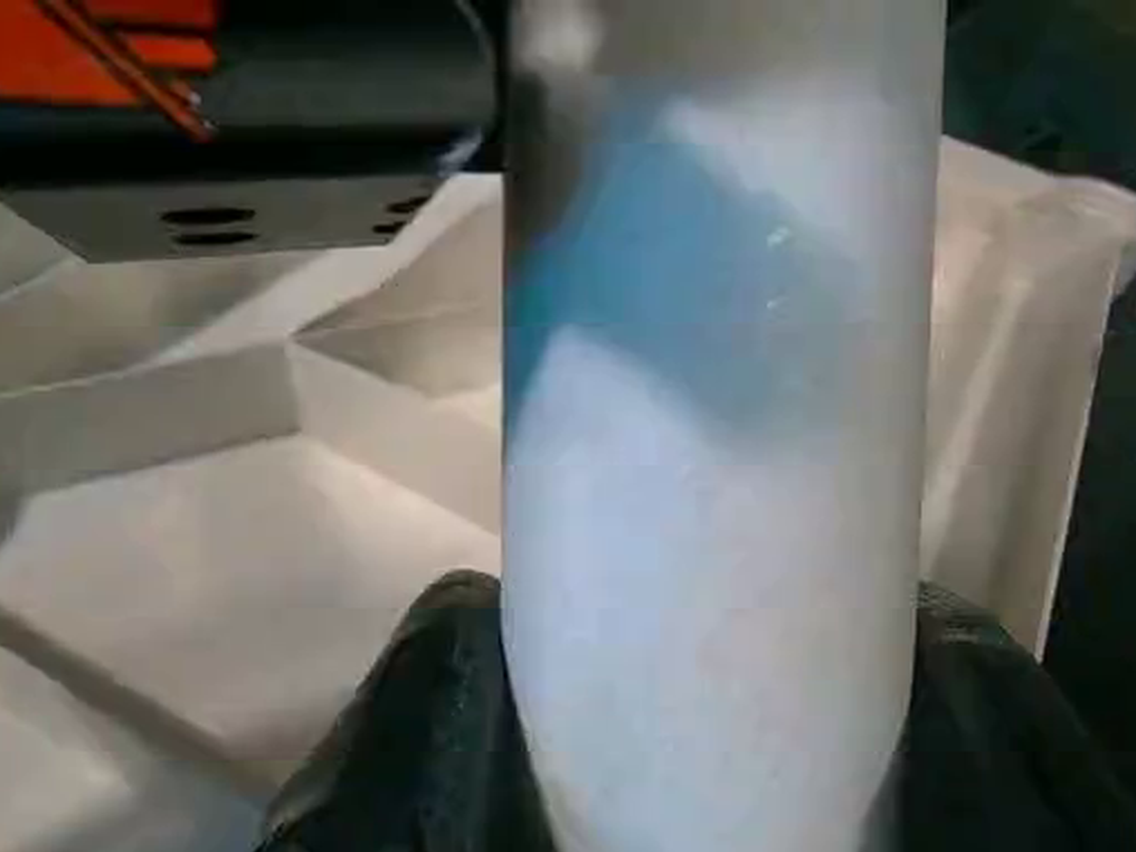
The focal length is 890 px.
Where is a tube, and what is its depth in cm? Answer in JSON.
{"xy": [721, 191], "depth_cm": 7.2}
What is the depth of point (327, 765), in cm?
6.9
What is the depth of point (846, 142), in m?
0.073
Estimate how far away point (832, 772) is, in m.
0.080
